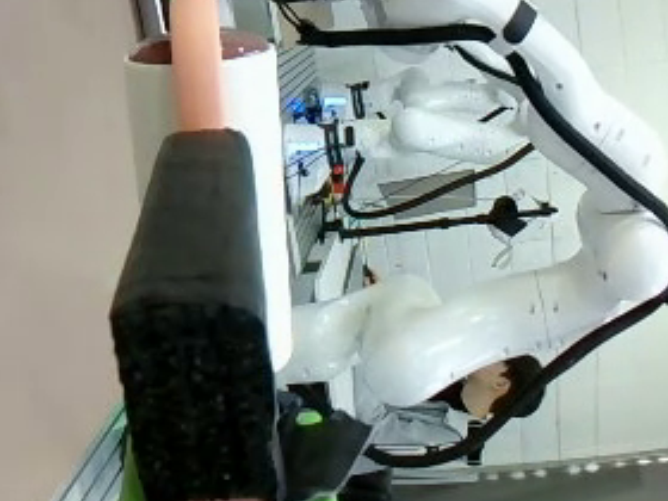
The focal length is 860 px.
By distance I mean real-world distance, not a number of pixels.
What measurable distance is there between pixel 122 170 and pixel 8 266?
9.10 inches

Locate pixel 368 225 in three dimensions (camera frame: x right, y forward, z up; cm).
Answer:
(11.2, 273.3, 8.0)

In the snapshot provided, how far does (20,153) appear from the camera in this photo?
0.567m

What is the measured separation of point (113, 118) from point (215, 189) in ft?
2.173

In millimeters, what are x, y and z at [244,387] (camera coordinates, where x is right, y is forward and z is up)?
(-10, 100, -16)

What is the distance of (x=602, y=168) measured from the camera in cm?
90.9

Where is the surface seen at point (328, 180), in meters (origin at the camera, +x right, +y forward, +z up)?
(-0.014, 2.435, 0.199)

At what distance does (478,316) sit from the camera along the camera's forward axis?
106.4cm

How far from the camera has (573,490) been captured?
4282mm

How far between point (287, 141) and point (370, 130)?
31.4cm

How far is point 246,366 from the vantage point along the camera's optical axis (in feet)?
0.325

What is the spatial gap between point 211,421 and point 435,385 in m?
1.007

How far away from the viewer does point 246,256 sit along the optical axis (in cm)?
10.6

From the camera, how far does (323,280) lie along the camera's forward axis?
8.405ft

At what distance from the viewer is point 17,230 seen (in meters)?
0.559

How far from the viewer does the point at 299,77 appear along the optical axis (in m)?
2.738

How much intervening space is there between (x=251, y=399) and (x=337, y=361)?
3.522 feet

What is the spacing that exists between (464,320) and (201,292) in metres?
0.996
